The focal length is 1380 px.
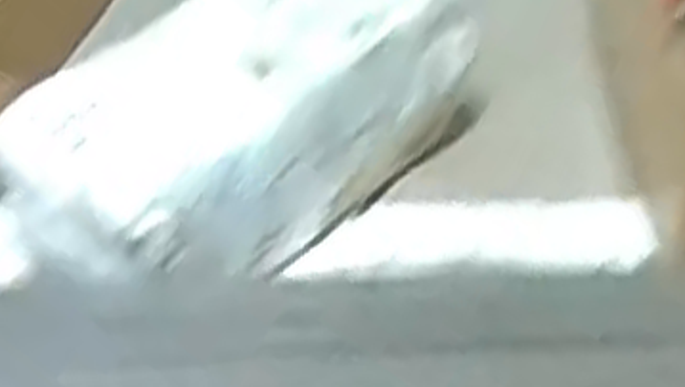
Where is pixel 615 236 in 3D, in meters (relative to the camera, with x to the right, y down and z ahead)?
(0.150, 0.024, 0.763)

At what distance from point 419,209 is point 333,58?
0.409 ft

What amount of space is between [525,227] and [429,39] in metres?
0.121

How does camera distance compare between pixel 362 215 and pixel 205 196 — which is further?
pixel 362 215

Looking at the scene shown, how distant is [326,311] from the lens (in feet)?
2.013

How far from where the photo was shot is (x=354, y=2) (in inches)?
27.99

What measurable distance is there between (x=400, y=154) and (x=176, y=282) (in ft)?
0.557

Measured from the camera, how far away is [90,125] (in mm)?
649

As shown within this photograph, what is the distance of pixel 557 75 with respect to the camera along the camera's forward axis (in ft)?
2.864

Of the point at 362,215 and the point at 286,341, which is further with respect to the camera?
the point at 362,215

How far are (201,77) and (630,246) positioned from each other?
0.258 m

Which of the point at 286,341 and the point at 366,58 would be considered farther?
the point at 366,58

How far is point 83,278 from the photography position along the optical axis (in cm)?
65.1

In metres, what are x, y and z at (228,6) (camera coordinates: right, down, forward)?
(-0.058, -0.094, 0.703)

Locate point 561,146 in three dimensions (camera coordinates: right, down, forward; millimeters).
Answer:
(138, -29, 876)

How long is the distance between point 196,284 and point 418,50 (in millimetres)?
179

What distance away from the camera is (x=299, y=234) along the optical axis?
27.64 inches

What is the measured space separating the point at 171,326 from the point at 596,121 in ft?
1.139

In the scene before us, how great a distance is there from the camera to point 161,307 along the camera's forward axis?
647 millimetres

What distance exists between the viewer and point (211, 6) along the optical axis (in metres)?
0.704

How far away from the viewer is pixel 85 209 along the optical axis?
0.641m
